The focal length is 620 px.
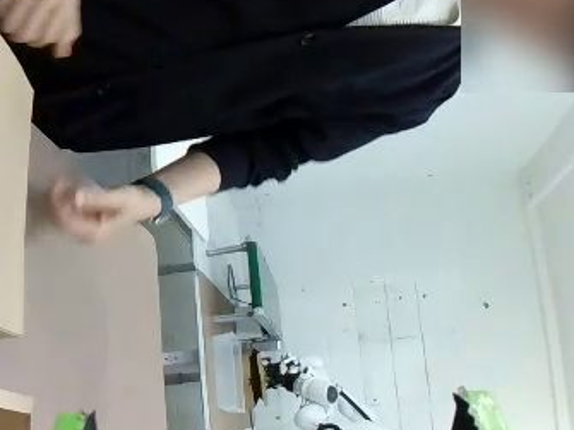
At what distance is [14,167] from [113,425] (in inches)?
20.60

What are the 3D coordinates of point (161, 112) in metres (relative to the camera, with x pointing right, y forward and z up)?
(-0.163, 0.800, 0.136)

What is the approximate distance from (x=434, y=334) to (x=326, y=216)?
0.957 metres

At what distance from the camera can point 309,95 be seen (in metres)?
0.813

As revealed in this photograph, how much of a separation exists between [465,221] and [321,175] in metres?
0.932

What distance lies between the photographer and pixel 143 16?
27.81 inches

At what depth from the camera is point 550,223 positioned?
11.467 feet

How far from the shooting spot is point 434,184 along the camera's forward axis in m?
3.786

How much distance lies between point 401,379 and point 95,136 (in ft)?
9.372

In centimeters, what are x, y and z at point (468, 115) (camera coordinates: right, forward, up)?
(99.8, 329.8, 55.1)

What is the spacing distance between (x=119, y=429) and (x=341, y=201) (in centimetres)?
298.1

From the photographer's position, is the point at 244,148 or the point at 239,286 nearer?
the point at 244,148

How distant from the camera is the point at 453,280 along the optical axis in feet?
11.609

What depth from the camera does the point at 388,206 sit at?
375.0 cm

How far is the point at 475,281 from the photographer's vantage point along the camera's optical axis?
3525mm

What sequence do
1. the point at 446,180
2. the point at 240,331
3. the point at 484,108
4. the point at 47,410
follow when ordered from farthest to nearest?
1. the point at 446,180
2. the point at 484,108
3. the point at 240,331
4. the point at 47,410

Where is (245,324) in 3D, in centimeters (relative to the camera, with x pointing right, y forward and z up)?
(-15.9, 239.6, -42.7)

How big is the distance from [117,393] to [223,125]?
43.9 centimetres

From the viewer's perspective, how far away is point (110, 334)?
0.924m

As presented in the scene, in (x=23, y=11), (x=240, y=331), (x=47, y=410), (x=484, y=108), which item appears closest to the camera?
(x=23, y=11)

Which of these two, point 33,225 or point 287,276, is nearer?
point 33,225

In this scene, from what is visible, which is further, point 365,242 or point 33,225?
point 365,242

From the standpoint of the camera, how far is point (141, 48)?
0.734m
